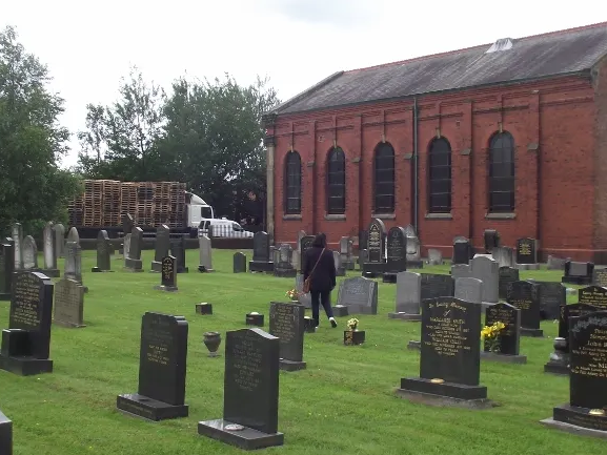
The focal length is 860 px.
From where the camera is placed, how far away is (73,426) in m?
8.41

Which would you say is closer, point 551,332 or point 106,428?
point 106,428

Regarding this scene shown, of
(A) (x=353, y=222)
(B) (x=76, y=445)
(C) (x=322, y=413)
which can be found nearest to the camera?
(B) (x=76, y=445)

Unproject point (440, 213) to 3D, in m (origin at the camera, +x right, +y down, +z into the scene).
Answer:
(6.22, -0.63, 39.09)

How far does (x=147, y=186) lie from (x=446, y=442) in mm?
45867

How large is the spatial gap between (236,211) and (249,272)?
3777 cm

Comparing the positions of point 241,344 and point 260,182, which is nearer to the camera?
point 241,344

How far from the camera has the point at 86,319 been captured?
16.1 meters

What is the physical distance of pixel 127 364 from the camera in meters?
11.8

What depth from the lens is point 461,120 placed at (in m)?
38.1

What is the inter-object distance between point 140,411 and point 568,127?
2880cm

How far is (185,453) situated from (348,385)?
3.60m

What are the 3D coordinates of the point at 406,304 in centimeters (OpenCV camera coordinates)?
(208, 155, 1738)

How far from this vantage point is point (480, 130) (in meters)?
37.5

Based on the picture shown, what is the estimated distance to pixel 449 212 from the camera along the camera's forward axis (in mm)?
38633

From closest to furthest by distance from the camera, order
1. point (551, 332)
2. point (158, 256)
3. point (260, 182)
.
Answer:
1. point (551, 332)
2. point (158, 256)
3. point (260, 182)

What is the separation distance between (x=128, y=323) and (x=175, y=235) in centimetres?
3096

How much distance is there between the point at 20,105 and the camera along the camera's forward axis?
34843 mm

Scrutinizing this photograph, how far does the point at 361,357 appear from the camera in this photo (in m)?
12.9

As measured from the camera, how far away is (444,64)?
42780 millimetres

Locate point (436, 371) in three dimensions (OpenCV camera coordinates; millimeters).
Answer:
(1579, 1718, 10272)

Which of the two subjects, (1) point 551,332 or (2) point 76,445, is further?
(1) point 551,332

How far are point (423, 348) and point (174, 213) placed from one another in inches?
1698
